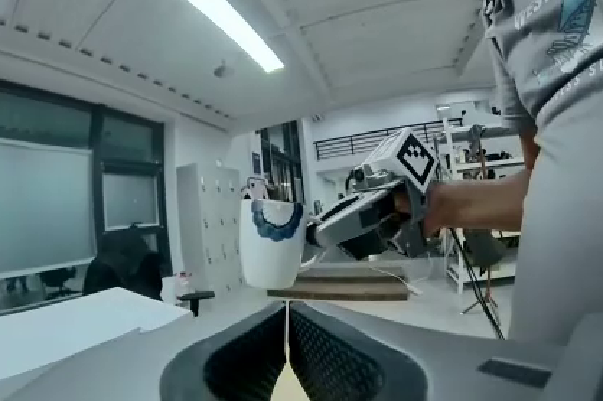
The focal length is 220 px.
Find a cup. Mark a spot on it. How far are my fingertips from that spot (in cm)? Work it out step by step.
Where the fingertips would meet: at (300, 294), depth ≈ 11.0 cm
Cup: at (273, 244), depth ≈ 21.3 cm
Forward = object depth − fingertip depth = 21.3 − 11.0 = 10.3 cm
Right of the fingertips ≈ -2.0 cm
Down from the fingertips ≈ -0.4 cm
Total distance = √(forward² + right² + down²) = √(10.3² + (-2.0)² + (-0.4)²) = 10.5 cm
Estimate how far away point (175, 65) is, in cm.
216.3
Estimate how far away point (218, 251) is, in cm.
275.9
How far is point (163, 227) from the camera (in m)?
2.773
